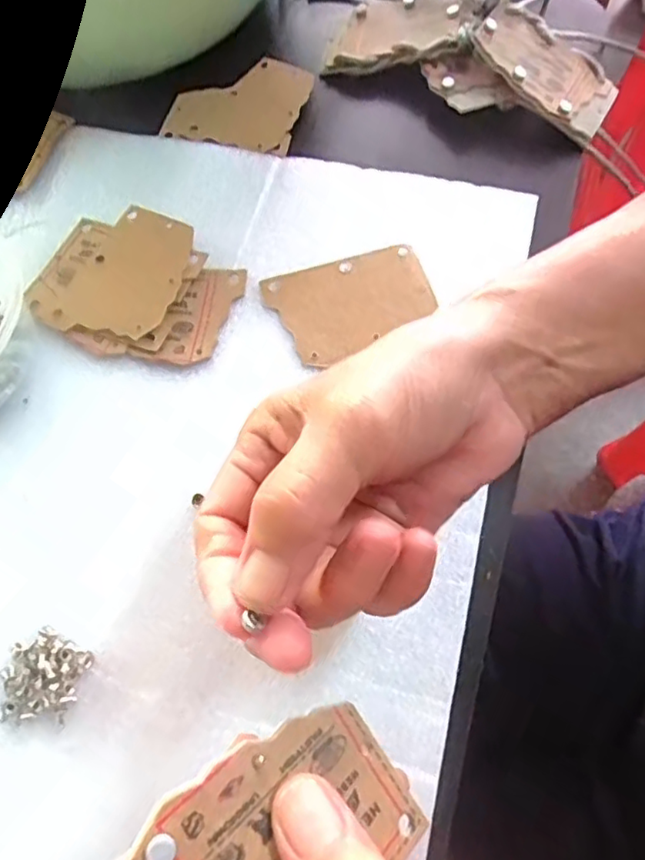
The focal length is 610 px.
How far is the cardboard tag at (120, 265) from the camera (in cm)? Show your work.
Edges: (176, 220), (90, 331)
Physical span ≈ 7.1 cm
Apparent span = √((176 − 90)² + (331 − 220)²) = 140 px
Distance from the camera = focal length × physical span ÷ apparent span = 610 × 7.1 ÷ 140 = 30.9 cm
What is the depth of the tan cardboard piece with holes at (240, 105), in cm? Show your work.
Edges: (177, 96), (299, 117)
Physical span ≈ 7.5 cm
Apparent span = √((299 − 177)² + (117 − 96)²) = 124 px
Distance from the camera = focal length × physical span ÷ apparent span = 610 × 7.5 ÷ 124 = 36.9 cm
